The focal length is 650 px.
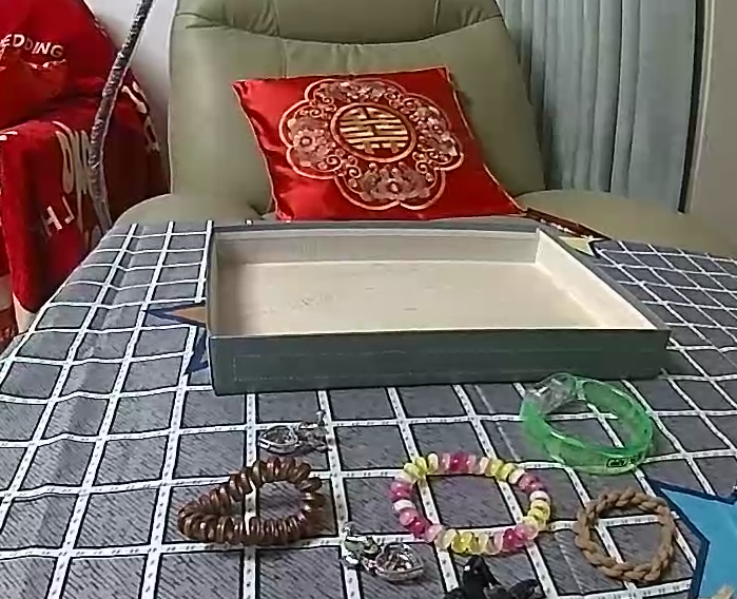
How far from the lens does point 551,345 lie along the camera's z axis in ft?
1.24

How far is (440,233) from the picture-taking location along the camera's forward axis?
56.4 cm

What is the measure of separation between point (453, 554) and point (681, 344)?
0.31 meters

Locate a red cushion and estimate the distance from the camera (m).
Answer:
(371, 142), 1.091 m

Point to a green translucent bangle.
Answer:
[589,424]

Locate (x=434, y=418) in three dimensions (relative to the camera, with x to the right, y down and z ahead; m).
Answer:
(0.036, 0.062, 0.343)

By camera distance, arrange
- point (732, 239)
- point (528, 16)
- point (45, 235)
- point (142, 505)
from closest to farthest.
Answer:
point (142, 505) → point (45, 235) → point (732, 239) → point (528, 16)

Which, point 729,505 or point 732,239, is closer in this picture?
point 729,505

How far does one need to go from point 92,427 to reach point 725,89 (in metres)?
1.32

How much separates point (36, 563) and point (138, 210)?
0.74m

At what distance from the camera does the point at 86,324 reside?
0.43m

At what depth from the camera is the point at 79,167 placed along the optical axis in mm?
1110

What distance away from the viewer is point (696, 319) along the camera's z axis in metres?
0.52

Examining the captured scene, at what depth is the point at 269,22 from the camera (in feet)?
4.17

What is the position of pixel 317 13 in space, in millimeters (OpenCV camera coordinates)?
(-82, -611, 1285)

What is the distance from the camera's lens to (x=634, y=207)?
3.594 feet

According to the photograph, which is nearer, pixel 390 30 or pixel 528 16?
pixel 390 30

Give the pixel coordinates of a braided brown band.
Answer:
(626, 535)

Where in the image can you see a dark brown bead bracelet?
[255,506]

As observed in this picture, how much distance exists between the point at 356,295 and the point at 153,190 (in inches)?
47.66

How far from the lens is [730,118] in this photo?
1173 millimetres

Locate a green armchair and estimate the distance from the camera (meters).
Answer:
(334,5), 1.290 meters
